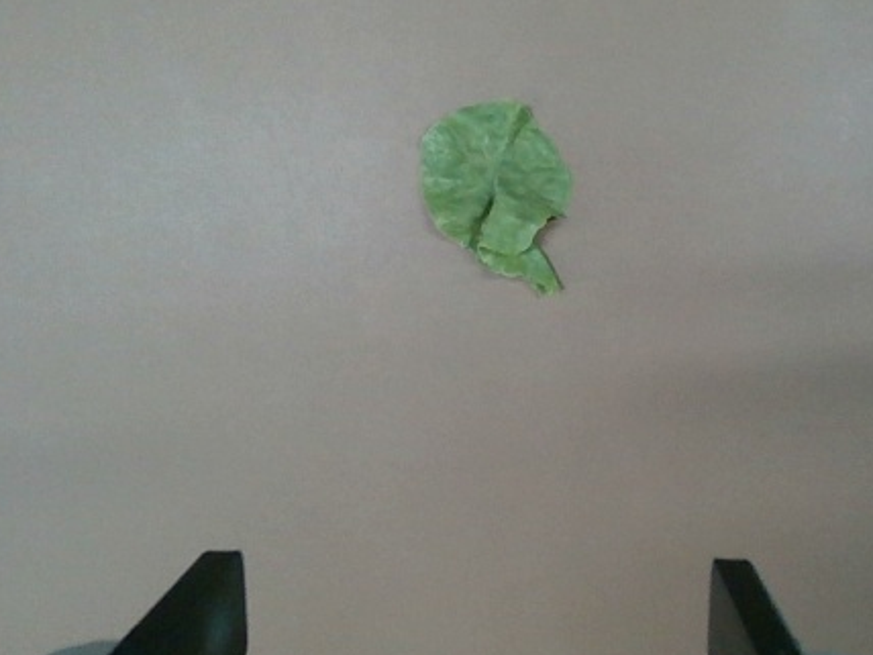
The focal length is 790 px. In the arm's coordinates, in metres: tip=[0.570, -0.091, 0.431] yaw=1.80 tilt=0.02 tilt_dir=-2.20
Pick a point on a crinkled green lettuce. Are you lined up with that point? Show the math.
Crinkled green lettuce: pixel (496, 190)
Spot straight below the gripper: (524, 339)
Gap right in the image ≈ -0.017 m
Gap up in the image ≈ 0.111 m
Image right, in the arm's axes = (cos(yaw), sin(yaw)) = (cos(1.80), sin(1.80)) = (-0.227, 0.974)
Image up, in the arm's axes = (-sin(yaw), cos(yaw)) = (-0.974, -0.227)
Move = gap right * image right + gap up * image up = -0.017 * (-0.227, 0.974) + 0.111 * (-0.974, -0.227) = (-0.104, -0.042) m
Goal = tip + move = (0.570, -0.091) + (-0.104, -0.042) = (0.466, -0.133) m
Distance to move = sqrt((-0.104)^2 + (-0.042)^2) = 0.112 m
Lined up (within 0.02 m)? 0.112 >= 0.02, so no
